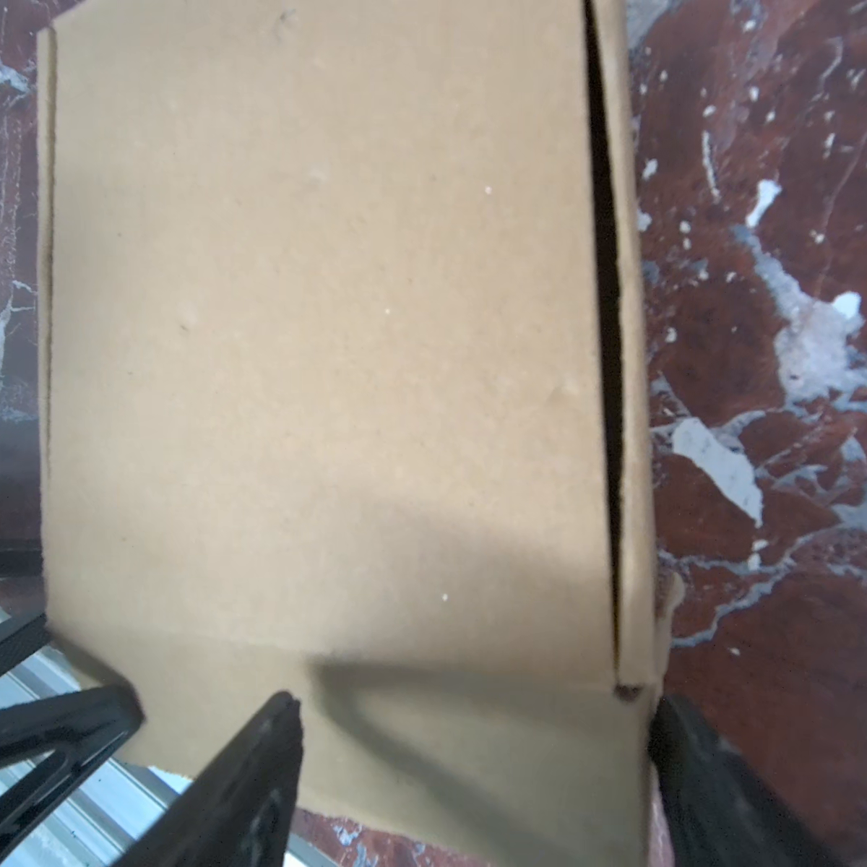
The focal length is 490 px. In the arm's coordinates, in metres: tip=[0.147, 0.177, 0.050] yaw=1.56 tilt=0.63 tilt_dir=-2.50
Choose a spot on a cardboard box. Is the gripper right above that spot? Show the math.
Cardboard box: at (344, 332)
Going straight down, the gripper lands at: (473, 714)
Error right in the picture ≈ -0.024 m
Error up in the picture ≈ 0.070 m
Picture right, in the arm's axes = (cos(yaw), sin(yaw)) = (cos(1.56), sin(1.56)) = (0.011, 1.000)
Picture up, in the arm's axes = (-sin(yaw), cos(yaw)) = (-1.000, 0.011)
Move = error right · picture right + error up · picture up = -0.024 · (0.011, 1.000) + 0.070 · (-1.000, 0.011) = (-0.070, -0.023) m
Goal = tip + move = (0.147, 0.177) + (-0.070, -0.023) = (0.077, 0.154) m
Length of the move = √((-0.070)² + (-0.023)²) = 0.074 m
Lined up (within 0.02 m)? 0.074 ≥ 0.02, so no
